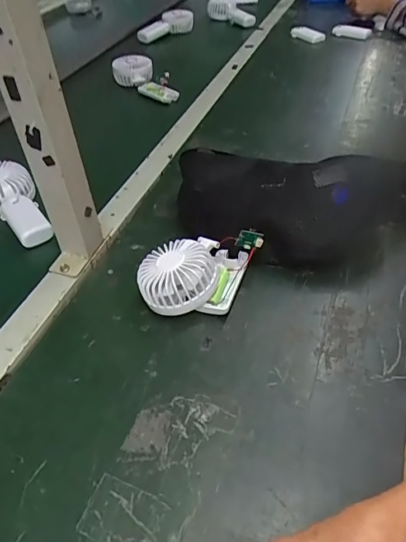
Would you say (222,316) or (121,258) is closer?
(222,316)

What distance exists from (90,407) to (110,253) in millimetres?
218

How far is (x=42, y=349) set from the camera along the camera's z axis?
18.12 inches

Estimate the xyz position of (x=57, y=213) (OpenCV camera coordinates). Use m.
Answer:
(-0.169, -0.067, 0.494)

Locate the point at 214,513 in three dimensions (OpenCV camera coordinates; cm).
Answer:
(0.9, 18.8, 33.3)

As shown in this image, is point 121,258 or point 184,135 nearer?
point 121,258

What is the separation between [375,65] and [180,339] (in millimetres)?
897

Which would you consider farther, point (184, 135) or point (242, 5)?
point (242, 5)

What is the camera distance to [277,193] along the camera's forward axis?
523mm

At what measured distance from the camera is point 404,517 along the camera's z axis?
0.258 metres

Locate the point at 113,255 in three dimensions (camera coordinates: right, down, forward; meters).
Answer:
(-0.116, -0.020, 0.557)

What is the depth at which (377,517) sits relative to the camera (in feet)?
0.852

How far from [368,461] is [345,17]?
1.238 m

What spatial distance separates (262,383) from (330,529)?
0.517ft

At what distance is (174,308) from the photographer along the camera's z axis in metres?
0.453

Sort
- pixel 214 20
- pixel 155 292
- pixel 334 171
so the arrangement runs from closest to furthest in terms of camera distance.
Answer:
1. pixel 155 292
2. pixel 334 171
3. pixel 214 20

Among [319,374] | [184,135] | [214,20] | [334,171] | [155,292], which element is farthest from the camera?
[214,20]

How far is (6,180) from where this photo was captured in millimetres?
621

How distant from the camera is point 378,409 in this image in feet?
1.240

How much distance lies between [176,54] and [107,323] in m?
1.015

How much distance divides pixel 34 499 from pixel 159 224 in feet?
1.180

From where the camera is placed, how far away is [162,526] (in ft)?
1.076

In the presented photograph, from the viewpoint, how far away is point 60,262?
531mm
